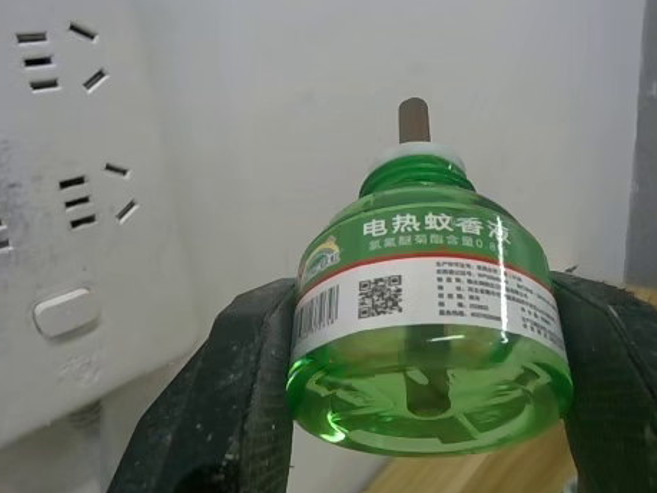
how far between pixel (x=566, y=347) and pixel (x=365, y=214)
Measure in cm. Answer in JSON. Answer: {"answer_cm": 3.7}
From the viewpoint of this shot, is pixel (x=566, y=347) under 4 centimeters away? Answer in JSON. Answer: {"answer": false}
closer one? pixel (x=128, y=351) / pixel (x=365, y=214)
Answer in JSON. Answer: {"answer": "pixel (x=365, y=214)"}
